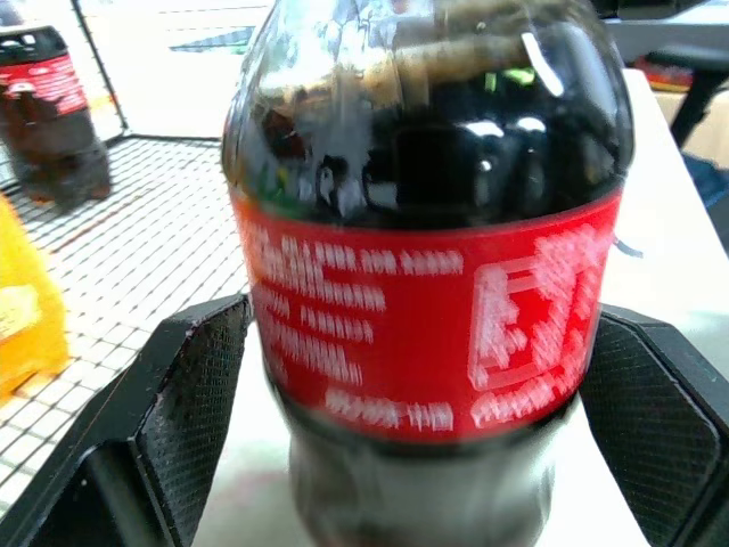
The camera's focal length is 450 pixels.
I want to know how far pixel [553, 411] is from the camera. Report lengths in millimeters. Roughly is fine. 69 millimetres, roughly.
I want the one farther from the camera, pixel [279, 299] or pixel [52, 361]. Pixel [52, 361], it's more distant.
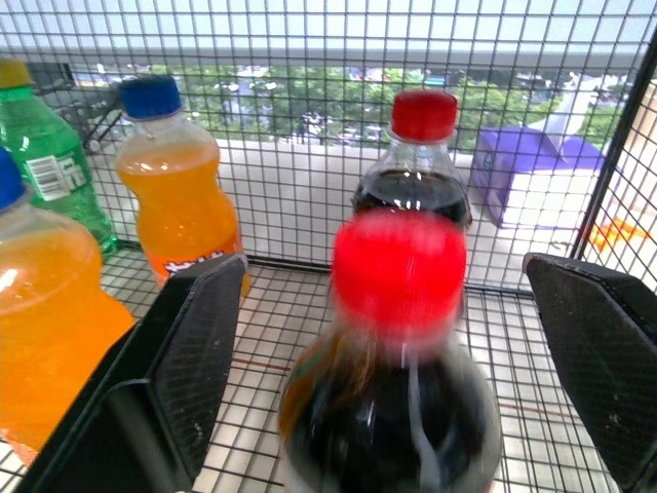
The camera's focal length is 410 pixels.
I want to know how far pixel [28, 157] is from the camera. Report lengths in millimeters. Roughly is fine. 281 millimetres, roughly.
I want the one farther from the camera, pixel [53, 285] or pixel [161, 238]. Pixel [161, 238], it's more distant.
